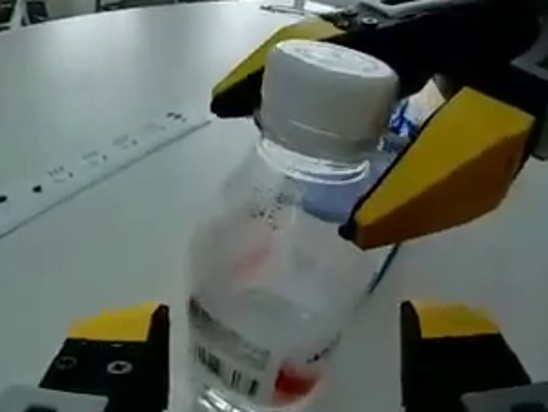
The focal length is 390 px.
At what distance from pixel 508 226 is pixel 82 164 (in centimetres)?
44.0

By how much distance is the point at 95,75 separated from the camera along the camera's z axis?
1.642ft

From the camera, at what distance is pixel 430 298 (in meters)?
0.270

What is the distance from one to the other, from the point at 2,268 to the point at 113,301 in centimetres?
8.5

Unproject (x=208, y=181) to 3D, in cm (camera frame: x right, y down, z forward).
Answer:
(-6.0, -2.2, 34.5)

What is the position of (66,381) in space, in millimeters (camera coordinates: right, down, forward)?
(-44, 40, 68)

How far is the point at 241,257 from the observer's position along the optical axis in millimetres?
99

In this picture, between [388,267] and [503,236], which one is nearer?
[388,267]

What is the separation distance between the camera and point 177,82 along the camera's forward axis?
528mm

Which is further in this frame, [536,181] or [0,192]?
[536,181]

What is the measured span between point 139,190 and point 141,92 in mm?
226

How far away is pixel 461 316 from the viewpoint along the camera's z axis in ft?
0.313

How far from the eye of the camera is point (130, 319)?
3.76 inches

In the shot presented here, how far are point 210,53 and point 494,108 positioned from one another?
26.52 inches

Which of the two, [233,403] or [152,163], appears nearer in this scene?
[233,403]

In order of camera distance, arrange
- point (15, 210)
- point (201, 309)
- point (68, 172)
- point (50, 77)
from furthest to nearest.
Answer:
point (50, 77), point (68, 172), point (15, 210), point (201, 309)

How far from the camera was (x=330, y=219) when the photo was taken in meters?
0.092

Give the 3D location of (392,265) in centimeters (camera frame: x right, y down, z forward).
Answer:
(9.3, 4.9, 29.5)

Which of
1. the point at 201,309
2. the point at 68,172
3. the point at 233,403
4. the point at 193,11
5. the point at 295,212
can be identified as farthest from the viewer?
the point at 193,11

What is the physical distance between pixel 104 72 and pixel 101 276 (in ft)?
1.317

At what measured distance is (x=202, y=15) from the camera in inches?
39.69

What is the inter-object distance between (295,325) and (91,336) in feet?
0.178

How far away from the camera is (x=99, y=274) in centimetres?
23.5
